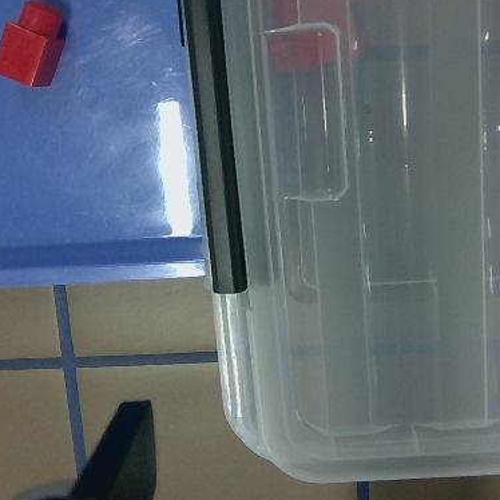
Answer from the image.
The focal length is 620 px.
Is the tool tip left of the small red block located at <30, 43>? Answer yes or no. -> No.
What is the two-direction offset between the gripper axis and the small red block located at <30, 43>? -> 197 millimeters to the left, 131 millimeters up.
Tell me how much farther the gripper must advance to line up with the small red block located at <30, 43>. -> 292 millimeters.
